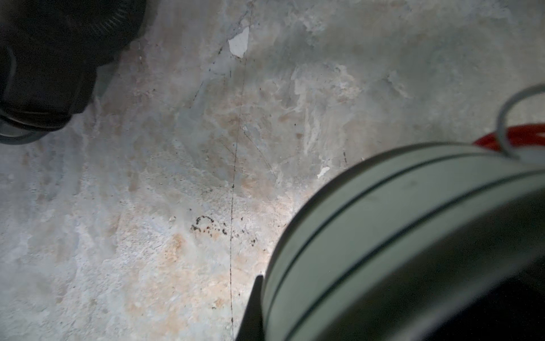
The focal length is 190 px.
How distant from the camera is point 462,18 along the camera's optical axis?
0.134 meters

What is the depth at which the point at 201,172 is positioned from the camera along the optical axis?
15.9cm

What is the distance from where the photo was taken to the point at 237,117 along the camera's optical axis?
0.152 meters

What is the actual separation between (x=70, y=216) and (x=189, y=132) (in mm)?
133

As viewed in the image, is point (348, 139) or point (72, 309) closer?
point (348, 139)

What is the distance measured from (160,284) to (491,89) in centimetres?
30.1

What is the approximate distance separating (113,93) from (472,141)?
283 mm

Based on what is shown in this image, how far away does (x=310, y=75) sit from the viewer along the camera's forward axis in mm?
145

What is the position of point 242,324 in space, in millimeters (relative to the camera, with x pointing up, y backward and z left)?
(-51, -70, 9)

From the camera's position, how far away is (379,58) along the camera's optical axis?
141 mm

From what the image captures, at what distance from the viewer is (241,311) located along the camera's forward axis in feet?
0.562

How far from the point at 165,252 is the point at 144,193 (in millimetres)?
52

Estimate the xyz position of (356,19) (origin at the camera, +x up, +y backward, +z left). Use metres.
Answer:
(0.106, -0.139, -0.064)

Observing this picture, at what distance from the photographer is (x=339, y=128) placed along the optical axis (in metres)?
0.148

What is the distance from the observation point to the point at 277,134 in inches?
5.97

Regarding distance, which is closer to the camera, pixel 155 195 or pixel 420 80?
pixel 420 80
